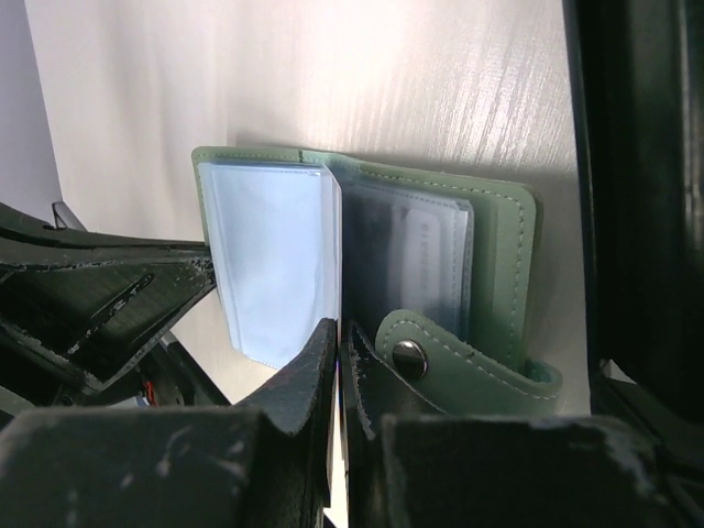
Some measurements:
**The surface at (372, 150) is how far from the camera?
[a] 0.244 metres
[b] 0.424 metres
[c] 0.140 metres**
c

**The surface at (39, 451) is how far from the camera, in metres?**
0.032 metres.

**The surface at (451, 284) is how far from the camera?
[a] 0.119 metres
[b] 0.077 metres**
a

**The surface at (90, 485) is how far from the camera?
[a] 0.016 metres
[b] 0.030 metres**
b

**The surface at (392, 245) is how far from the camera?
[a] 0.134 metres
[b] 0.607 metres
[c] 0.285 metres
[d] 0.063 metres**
a

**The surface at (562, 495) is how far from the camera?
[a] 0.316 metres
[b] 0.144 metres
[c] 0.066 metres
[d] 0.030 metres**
d

